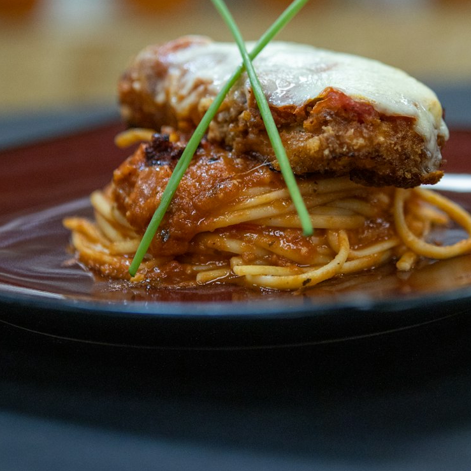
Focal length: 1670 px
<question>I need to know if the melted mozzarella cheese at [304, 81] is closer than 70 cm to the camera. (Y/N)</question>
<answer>Y</answer>
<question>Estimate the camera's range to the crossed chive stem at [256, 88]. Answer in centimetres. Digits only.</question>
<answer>52.4</answer>
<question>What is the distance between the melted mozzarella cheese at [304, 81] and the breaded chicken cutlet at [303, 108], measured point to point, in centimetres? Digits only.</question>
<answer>1.2</answer>
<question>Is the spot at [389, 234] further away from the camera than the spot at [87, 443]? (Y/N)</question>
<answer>Y</answer>
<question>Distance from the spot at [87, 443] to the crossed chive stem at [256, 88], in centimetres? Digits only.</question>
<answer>13.4</answer>
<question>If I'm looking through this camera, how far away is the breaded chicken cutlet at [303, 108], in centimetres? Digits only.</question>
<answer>53.6</answer>
